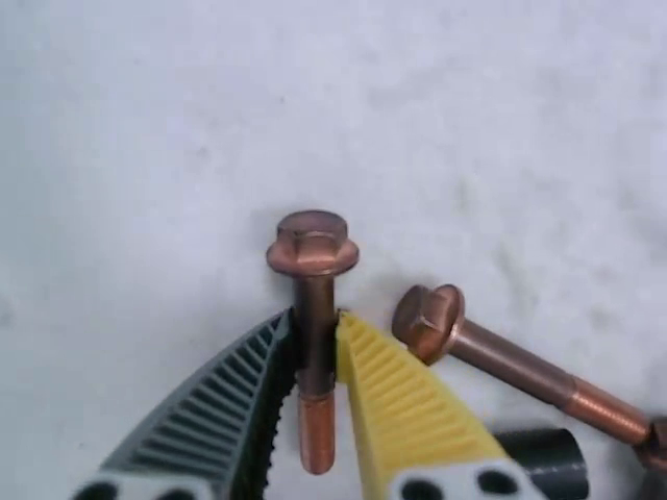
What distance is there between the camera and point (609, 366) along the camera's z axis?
0.127 meters

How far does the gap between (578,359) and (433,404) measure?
58mm

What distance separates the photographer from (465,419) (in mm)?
88

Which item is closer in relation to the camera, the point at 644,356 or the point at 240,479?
the point at 240,479

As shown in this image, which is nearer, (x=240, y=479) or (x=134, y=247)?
(x=240, y=479)

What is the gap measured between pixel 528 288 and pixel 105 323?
11.9cm

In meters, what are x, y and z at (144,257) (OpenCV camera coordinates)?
(-0.053, 0.001, 0.132)

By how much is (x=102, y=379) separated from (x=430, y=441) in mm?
108

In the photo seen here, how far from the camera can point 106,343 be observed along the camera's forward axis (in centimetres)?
14.2

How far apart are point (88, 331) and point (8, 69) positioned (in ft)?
0.243

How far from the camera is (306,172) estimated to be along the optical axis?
11.7 centimetres

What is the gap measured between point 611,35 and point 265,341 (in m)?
0.104

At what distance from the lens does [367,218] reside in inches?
4.67

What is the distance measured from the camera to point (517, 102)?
10.6 cm

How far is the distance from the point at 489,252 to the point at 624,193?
33 millimetres

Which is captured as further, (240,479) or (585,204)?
(585,204)

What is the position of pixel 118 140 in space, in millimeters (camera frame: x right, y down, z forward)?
(-56, -29, 122)

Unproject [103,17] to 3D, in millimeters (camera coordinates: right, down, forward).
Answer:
(-55, -57, 113)

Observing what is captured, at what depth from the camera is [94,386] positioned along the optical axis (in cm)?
14.7

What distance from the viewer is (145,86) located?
0.384 feet

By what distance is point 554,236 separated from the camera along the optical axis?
0.381ft
